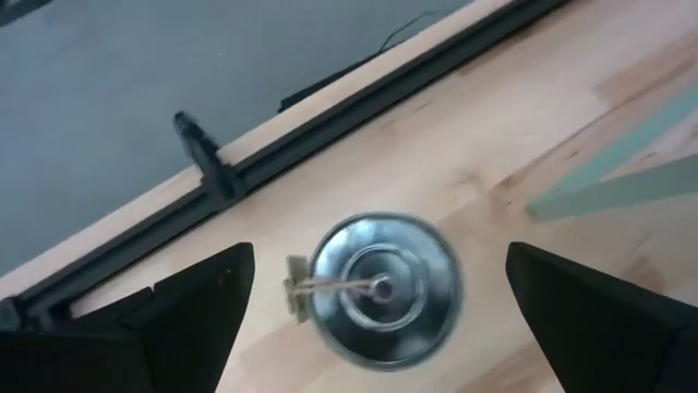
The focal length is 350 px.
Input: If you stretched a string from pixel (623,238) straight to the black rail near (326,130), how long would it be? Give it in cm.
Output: Around 23.6 centimetres.
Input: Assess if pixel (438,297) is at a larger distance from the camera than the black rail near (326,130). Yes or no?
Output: No.
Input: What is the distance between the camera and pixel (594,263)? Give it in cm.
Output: Around 25.7 centimetres.
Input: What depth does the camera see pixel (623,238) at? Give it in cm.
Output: Around 26.1 centimetres.
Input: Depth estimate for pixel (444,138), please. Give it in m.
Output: Around 0.280 metres.
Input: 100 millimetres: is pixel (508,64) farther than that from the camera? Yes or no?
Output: Yes.
